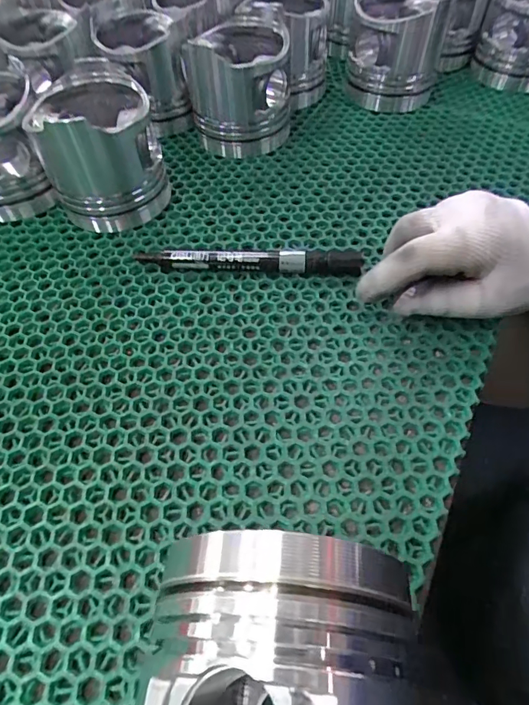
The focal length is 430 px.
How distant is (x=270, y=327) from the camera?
11.35 inches

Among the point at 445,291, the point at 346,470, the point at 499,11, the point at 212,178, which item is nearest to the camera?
the point at 346,470

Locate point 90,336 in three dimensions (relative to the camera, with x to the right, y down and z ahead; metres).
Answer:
(-0.117, -0.010, 0.287)

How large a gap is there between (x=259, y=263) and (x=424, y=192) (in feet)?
0.546

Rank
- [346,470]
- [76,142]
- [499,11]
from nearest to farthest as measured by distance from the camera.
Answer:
[346,470] → [76,142] → [499,11]

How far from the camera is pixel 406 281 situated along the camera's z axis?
0.846ft

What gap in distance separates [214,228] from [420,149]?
0.698ft

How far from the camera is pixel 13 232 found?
1.141 ft

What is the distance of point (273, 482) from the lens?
23.2cm

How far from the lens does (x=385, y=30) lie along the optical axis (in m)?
0.385

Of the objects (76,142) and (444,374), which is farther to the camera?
(76,142)

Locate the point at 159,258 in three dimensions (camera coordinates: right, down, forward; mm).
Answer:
(-76, -68, 310)

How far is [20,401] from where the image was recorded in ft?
0.854

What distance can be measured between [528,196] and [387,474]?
278 millimetres

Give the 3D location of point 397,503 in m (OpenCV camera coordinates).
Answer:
(0.069, 0.078, 0.222)

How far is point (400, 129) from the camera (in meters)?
0.418

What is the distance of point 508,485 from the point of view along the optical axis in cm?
36.8

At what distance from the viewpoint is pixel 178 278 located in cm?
31.3

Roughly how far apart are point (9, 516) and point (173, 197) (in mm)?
266

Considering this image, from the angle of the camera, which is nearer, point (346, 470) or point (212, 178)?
point (346, 470)

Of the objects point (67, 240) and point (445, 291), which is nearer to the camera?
point (445, 291)

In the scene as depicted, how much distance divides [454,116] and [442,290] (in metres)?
0.270

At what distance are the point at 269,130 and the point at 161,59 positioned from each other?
10.9cm
